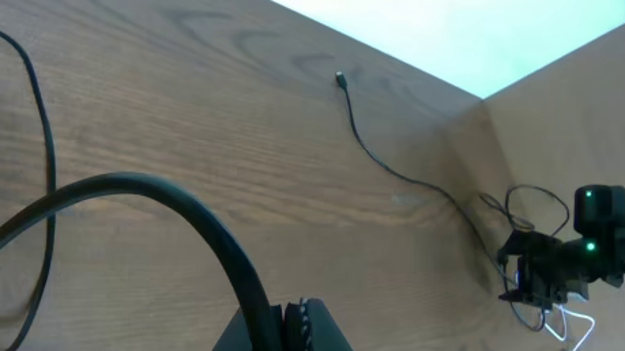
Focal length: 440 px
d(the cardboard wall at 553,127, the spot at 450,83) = 10.1 inches
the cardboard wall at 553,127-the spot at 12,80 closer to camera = the spot at 12,80
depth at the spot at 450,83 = 41.6 inches
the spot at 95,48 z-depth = 16.5 inches
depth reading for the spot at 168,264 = 15.4 inches
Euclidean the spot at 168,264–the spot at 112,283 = 2.1 inches
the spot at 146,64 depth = 17.9 inches
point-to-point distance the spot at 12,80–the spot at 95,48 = 3.6 inches
